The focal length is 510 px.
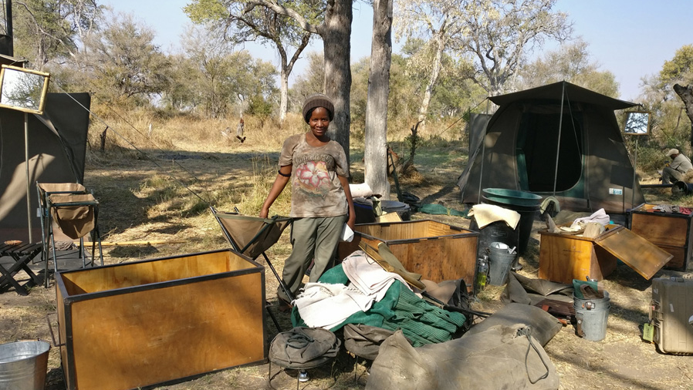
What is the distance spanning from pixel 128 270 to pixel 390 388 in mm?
2035

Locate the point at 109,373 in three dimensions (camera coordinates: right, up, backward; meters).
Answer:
(-1.38, -1.04, -2.99)

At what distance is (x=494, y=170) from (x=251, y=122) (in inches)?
626

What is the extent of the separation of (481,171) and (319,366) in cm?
755

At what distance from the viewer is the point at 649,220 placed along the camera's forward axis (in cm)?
620

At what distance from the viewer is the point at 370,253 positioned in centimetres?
432

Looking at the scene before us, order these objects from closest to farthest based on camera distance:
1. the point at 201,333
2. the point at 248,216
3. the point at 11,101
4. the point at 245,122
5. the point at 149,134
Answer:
1. the point at 201,333
2. the point at 248,216
3. the point at 11,101
4. the point at 149,134
5. the point at 245,122

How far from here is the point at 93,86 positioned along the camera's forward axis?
2578cm

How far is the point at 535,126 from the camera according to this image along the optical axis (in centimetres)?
1090

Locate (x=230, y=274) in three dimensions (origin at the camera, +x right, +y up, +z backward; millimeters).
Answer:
(-744, -512, -3285)

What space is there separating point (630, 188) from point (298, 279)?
8119 millimetres

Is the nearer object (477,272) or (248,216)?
(248,216)

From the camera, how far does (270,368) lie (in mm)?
3307

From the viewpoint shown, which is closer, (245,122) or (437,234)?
(437,234)

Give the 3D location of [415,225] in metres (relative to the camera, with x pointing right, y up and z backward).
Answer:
(0.77, -0.34, -5.64)

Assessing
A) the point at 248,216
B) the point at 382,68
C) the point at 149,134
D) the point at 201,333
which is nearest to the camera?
the point at 201,333

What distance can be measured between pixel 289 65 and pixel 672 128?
17.9 metres

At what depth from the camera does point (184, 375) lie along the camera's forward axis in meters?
3.22

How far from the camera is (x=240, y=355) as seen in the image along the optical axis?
340 cm

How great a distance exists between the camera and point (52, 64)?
32879 millimetres

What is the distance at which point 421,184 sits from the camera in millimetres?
12765

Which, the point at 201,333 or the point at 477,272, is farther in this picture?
the point at 477,272

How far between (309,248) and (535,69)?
49220 mm
